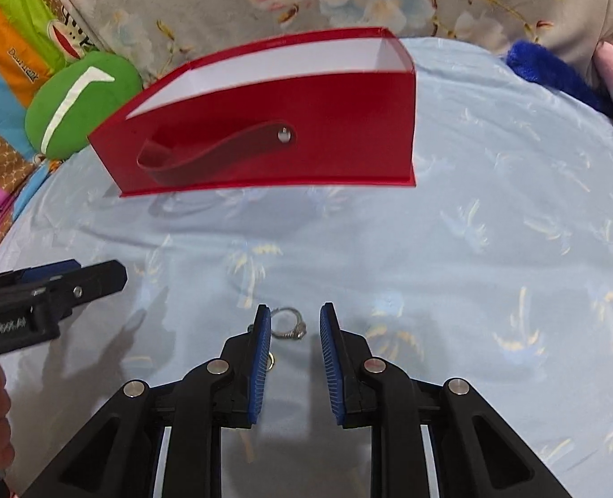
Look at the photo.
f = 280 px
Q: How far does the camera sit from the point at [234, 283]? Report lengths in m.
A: About 0.176 metres
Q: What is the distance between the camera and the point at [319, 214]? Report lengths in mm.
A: About 203 millimetres
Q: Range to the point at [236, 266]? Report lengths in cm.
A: About 18.5 centimetres
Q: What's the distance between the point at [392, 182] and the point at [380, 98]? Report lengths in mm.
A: About 72 millimetres
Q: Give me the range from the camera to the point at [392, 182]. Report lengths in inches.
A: About 8.3 inches
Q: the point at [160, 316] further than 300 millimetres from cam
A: No
